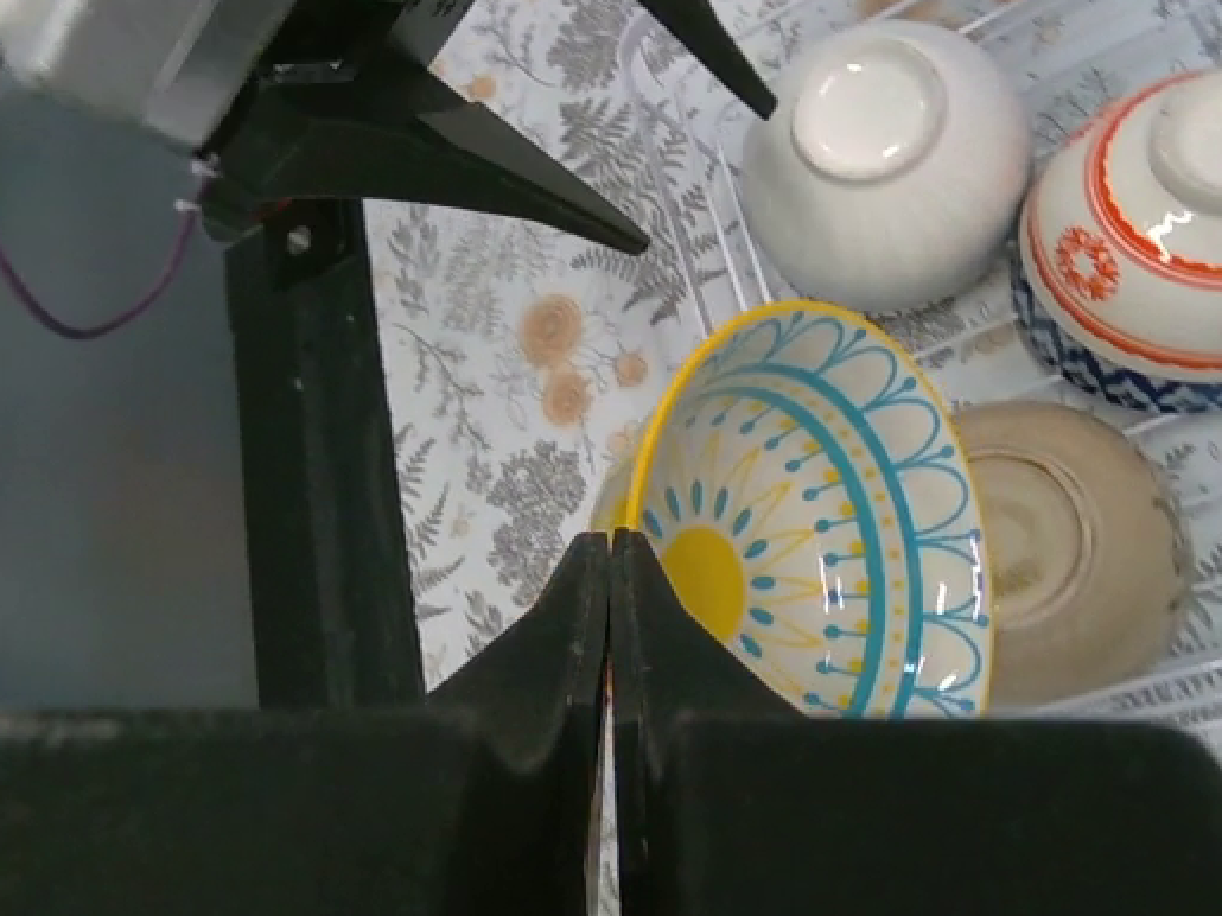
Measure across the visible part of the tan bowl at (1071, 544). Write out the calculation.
True size ≈ 9.1 cm
Opposite edges: (1062, 405), (1100, 688)
Size in the image = √((1100 − 1062)² + (688 − 405)²) = 286 px
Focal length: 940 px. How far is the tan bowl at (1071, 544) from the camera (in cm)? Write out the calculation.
Depth = focal length × true size ÷ size in the image = 940 × 9.1 ÷ 286 = 29.9 cm
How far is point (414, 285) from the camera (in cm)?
56.2
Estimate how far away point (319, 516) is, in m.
0.56
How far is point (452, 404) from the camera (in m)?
0.53
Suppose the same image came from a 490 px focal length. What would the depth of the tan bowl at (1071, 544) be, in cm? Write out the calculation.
Depth = focal length × true size ÷ size in the image = 490 × 9.1 ÷ 286 = 15.6 cm
